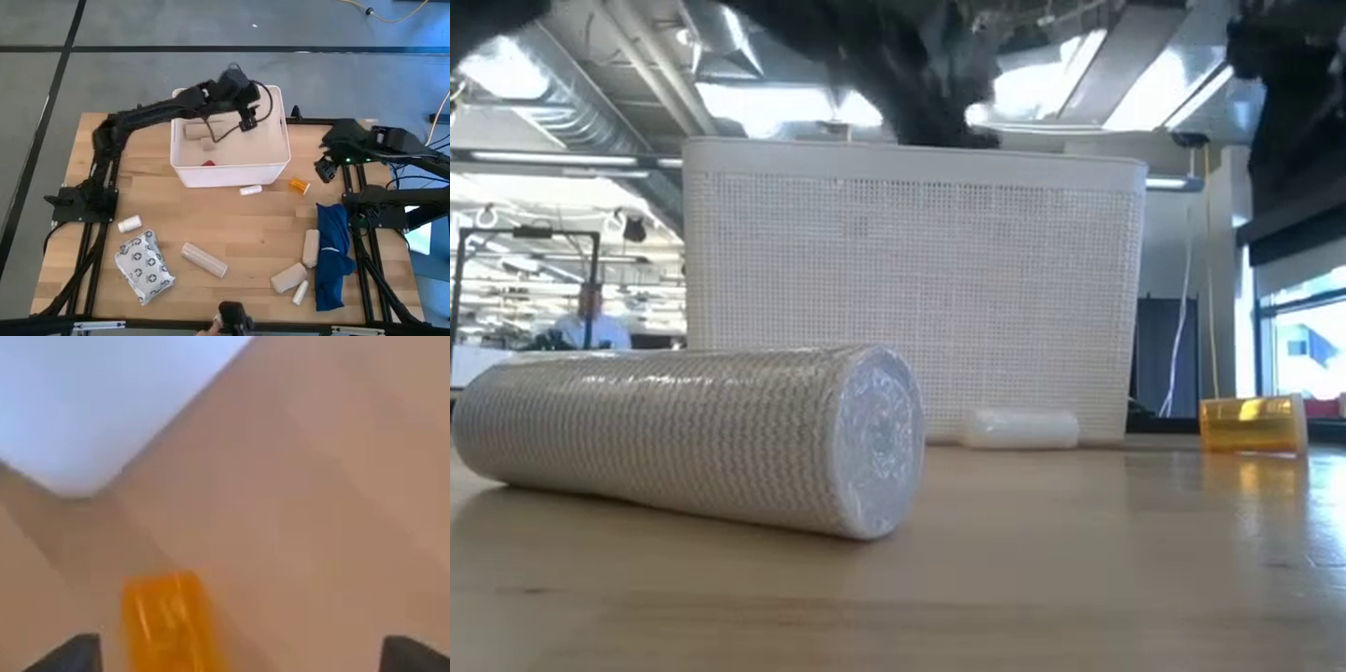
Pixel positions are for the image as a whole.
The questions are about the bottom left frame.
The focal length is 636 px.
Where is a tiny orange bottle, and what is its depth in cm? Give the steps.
Position in the image: (175, 651)
Edge pixels: (126, 659), (216, 643)
Apparent span = √((216 - 126)² + (659 - 643)²) = 91 px
Real span ≈ 4.3 cm
Distance from the camera = focal length · real span / apparent span = 636 · 4.3 / 91 = 30.1 cm
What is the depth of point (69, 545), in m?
0.322
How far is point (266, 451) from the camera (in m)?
0.321
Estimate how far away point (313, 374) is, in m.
0.325
